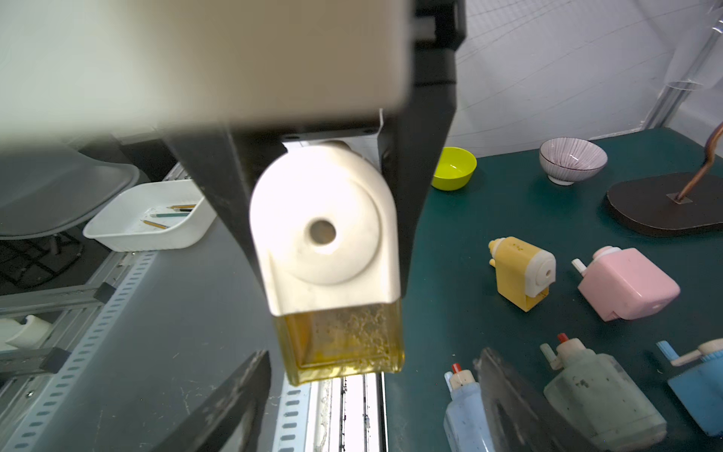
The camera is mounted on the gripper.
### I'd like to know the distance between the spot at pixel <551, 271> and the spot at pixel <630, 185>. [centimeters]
33.9

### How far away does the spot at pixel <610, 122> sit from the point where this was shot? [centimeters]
60.2

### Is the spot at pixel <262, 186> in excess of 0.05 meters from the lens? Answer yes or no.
Yes

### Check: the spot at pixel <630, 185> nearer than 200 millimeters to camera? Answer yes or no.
No

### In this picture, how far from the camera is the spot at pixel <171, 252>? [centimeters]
54.4

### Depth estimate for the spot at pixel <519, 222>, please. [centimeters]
49.1

